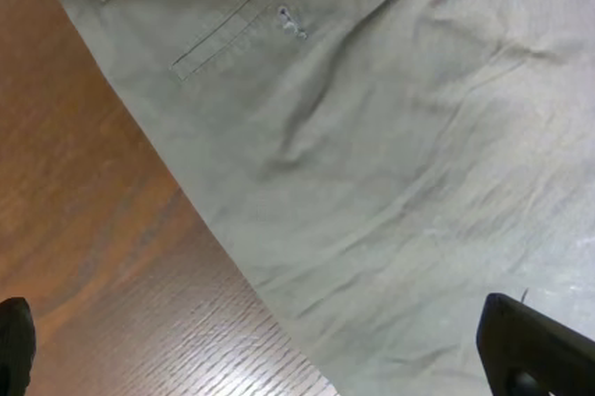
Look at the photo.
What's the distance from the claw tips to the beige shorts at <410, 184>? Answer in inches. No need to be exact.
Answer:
7 inches from the fingertips.
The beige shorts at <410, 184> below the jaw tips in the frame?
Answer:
No.
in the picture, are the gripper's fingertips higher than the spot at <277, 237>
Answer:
No.
